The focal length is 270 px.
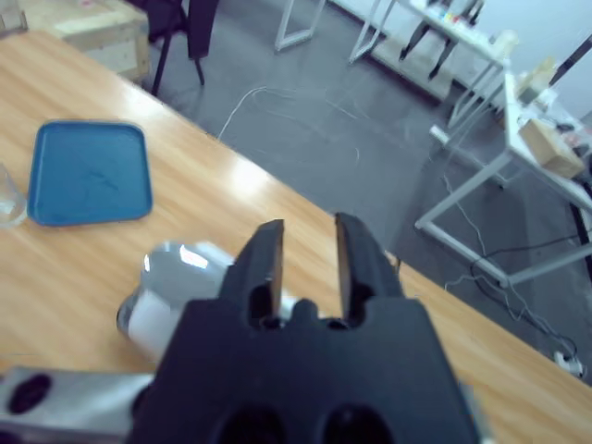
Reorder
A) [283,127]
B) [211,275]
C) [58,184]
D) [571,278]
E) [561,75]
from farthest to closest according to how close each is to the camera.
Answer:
1. [561,75]
2. [571,278]
3. [283,127]
4. [58,184]
5. [211,275]

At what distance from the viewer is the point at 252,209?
1.822ft

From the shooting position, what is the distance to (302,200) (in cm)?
61.8

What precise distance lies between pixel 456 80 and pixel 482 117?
0.774m

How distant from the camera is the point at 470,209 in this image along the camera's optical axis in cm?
220.0

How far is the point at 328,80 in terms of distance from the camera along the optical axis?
262.4cm

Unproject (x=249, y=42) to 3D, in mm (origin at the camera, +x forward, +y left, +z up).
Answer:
(2509, 497, 1773)

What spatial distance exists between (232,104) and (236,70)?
458 millimetres

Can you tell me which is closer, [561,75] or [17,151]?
[17,151]

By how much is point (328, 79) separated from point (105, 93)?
247.2 cm

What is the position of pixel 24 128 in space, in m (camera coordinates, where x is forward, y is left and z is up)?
(0.472, 0.498, 0.191)

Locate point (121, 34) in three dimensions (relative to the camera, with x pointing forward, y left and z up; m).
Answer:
(1.184, 0.802, 0.885)

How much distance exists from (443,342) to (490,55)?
279.4cm

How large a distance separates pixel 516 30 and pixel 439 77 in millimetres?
949

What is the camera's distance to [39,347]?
330 millimetres

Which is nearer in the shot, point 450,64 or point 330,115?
point 330,115

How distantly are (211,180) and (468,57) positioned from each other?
448.6cm

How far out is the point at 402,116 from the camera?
108.71 inches

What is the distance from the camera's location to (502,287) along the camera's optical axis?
1.821m

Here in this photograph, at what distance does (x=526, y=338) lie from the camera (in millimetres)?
1650

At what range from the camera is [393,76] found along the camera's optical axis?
325.4 centimetres

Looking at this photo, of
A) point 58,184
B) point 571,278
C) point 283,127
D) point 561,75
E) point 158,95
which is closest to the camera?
point 58,184

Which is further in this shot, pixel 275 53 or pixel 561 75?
pixel 561 75
